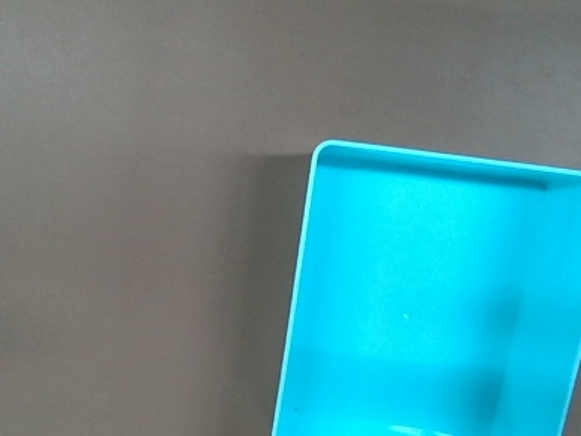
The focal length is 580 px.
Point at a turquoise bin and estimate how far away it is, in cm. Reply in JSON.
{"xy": [447, 279], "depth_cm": 53.6}
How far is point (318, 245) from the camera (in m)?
0.538
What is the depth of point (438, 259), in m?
0.533
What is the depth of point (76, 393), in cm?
58.2
